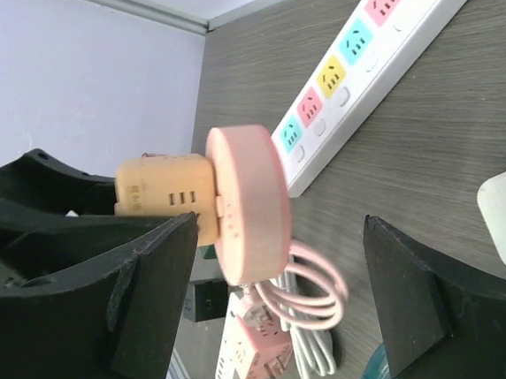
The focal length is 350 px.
Input: In a frame centered on the white power strip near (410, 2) with image x pointing right, is the x coordinate of the round pink socket negative or positive?
Output: negative
Input: To close the gap between the round pink socket and the white power strip by moving only the round pink socket, which way should the arm slide it in the image, right or left?
Output: right
Input: Suppose a leash fixed at the camera lets a toy go as far as the white power strip at most. Could the toy get to the round pink socket?
Output: yes
Input: If the two objects were slid sideways until they lined up along the camera's line of sight, which would be blocked from view, the round pink socket or the white power strip?
Output: the white power strip
